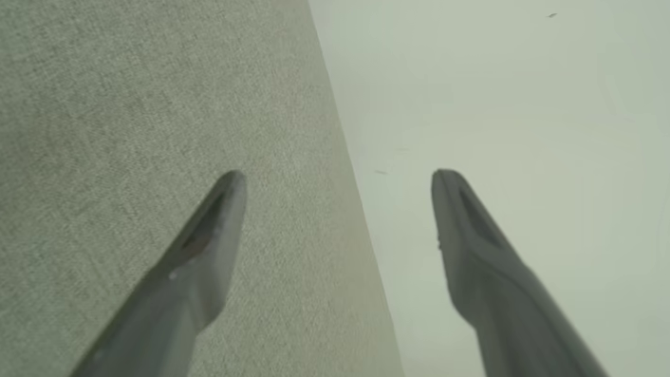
Looking at the point at (x=69, y=211) and the point at (x=147, y=50), the camera sits closer to the point at (x=69, y=211).
The point at (x=124, y=155) sits 16.8 cm from the camera.
The distance from the point at (x=257, y=119) to the point at (x=124, y=155) is 10.2 cm.
How much farther the point at (x=603, y=321) is than the point at (x=176, y=42) from the camera: 56.0 cm.
For the point at (x=342, y=60) versus the point at (x=257, y=119), closer to the camera is the point at (x=257, y=119).
The distance from the point at (x=176, y=42) to the point at (x=69, y=211) is 8.9 cm.
Between the point at (x=147, y=50) and the point at (x=603, y=321), the distance is 82.1 cm.
